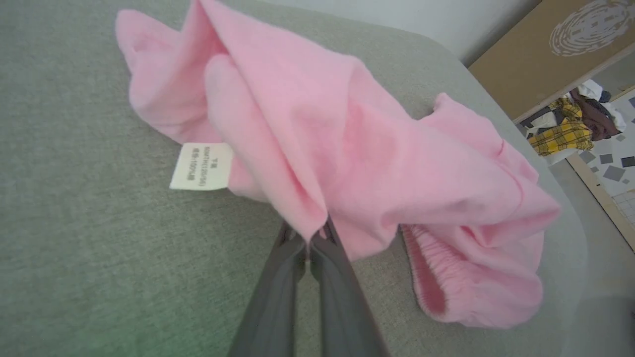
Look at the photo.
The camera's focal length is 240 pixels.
Q: Distance from pixel (429, 325) to the crumpled pink garment seen at (357, 163)?
A: Estimated: 4.5 in.
Q: If I'm looking through this camera, how far away is the crumpled pink garment seen at (357, 163)?
A: I'd estimate 4.0 in.
Q: Tell me which of pixel (439, 325) and pixel (238, 83) is more distant from the lens.
A: Farther: pixel (439, 325)
Q: Pixel (584, 41) and pixel (238, 83): distance?
A: Straight line: 37.5 in.
